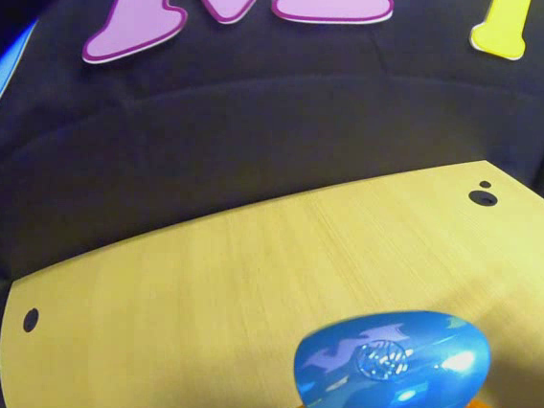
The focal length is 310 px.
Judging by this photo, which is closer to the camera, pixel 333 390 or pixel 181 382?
pixel 333 390

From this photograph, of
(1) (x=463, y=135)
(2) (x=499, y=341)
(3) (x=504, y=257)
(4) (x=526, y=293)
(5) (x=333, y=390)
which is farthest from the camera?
(1) (x=463, y=135)

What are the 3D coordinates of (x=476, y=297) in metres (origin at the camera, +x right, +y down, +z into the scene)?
(0.227, 0.120, 0.281)

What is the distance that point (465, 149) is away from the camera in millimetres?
521

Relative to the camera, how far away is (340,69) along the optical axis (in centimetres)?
38.1

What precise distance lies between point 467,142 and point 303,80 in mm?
359

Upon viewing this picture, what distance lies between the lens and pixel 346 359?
0.261 ft

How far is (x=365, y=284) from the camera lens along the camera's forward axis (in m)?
0.339

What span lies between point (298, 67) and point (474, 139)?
0.387m

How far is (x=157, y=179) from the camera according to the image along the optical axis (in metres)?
0.448

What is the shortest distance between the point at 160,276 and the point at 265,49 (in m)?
0.362

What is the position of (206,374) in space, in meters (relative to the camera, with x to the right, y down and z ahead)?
(-0.088, 0.189, 0.280)

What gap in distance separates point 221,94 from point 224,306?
0.960ft

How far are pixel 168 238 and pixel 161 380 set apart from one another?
0.262m

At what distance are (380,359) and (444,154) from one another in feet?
1.839

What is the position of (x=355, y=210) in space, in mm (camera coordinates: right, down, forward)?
(129, 11, 470)

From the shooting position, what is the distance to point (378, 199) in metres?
0.485

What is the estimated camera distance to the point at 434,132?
484 millimetres

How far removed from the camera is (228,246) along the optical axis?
0.449 meters

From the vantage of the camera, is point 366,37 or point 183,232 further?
point 183,232

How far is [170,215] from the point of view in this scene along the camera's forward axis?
502mm

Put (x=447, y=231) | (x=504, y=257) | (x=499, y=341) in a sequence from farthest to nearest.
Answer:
1. (x=447, y=231)
2. (x=504, y=257)
3. (x=499, y=341)

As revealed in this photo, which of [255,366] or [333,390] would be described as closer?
[333,390]
